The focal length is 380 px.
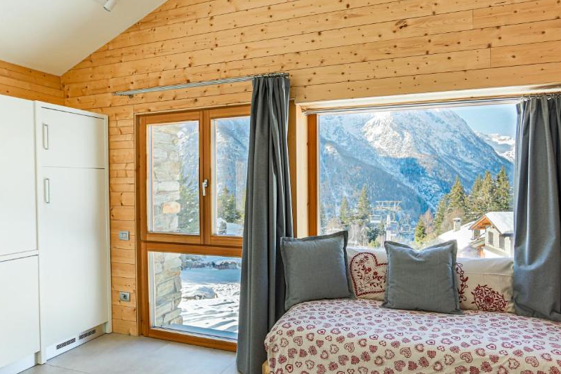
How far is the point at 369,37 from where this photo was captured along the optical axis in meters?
2.68

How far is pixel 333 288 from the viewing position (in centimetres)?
261

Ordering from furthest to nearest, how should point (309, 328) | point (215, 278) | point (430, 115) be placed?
point (215, 278), point (430, 115), point (309, 328)

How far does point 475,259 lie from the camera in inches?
97.1

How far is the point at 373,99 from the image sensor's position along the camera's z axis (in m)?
2.75

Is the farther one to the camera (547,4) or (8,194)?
(8,194)

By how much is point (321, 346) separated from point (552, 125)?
6.41ft

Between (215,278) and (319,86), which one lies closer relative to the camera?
(319,86)

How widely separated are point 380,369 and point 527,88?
6.39 ft

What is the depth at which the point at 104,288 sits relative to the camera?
12.0ft

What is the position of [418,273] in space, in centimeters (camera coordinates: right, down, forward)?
(89, 56, 239)

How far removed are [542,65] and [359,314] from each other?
1909 mm

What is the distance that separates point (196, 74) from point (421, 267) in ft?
7.72

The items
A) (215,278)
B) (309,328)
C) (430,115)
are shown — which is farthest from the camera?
(215,278)

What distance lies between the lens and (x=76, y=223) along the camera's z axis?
3405mm

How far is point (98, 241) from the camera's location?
3620 mm

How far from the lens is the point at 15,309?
294cm

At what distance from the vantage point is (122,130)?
365cm

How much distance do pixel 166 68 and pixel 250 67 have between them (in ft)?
2.72

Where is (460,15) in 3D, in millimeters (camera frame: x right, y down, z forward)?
(1193, -1135, 2437)

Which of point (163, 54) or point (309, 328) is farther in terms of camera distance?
point (163, 54)

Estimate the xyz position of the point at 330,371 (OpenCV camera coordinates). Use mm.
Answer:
(275, 1005, 2057)

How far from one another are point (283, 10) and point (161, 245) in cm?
225
